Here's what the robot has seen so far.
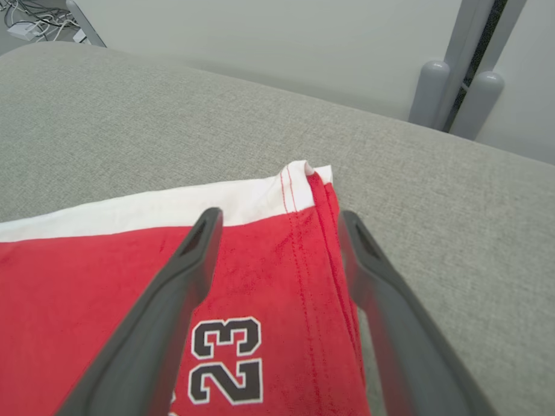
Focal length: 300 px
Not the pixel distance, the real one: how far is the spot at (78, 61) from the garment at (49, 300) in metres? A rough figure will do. 0.33 m
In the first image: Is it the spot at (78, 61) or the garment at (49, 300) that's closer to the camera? The garment at (49, 300)
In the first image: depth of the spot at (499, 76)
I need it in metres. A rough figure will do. 0.37 m
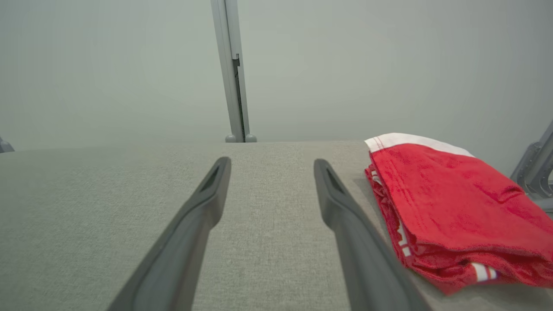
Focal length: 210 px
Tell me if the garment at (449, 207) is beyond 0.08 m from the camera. Yep
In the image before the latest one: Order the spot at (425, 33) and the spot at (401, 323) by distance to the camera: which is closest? The spot at (401, 323)
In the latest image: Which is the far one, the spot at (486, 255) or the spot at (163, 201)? The spot at (163, 201)
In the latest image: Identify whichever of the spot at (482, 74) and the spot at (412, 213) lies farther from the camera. The spot at (482, 74)
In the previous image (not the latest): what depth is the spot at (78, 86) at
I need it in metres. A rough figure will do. 0.31 m
